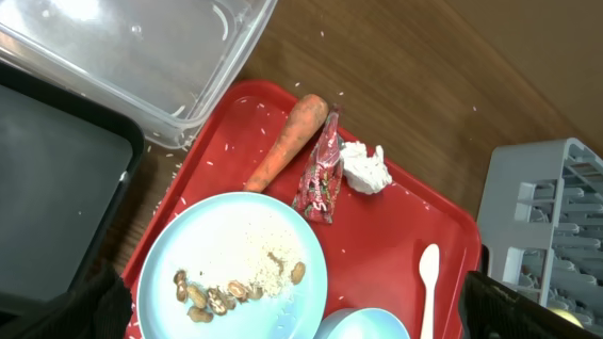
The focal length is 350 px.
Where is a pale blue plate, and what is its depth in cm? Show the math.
Position in the image: (266, 329)
Endpoints: (140, 275), (326, 273)
Apparent span = √((326 - 140)² + (275 - 273)²) = 186 px
Actual span ≈ 18.2 cm
Depth = focal length · actual span / apparent span = 350 · 18.2 / 186 = 34.2 cm
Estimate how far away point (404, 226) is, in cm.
44.6
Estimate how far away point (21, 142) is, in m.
0.29
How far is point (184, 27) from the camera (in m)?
0.36
